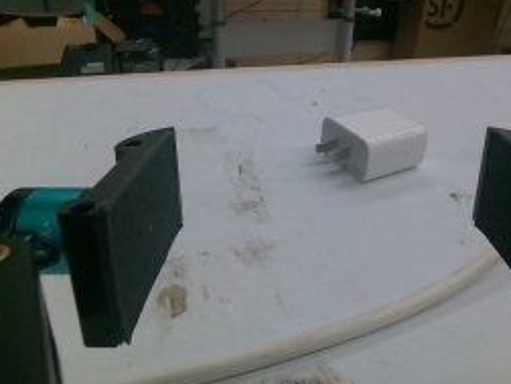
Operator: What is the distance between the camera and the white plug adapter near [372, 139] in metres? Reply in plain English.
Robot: It's about 0.256 m away.
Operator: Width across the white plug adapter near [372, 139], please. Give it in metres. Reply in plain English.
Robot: About 0.064 m across.
